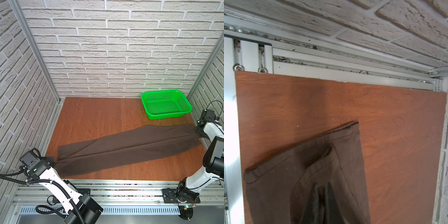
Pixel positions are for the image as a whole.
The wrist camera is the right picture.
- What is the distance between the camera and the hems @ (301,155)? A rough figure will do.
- 19 cm
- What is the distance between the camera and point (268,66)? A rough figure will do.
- 18 cm
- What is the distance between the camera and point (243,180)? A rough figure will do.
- 16 cm
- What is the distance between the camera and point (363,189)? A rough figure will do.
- 29 cm
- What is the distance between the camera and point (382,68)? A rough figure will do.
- 36 cm
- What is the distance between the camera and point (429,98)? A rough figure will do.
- 46 cm
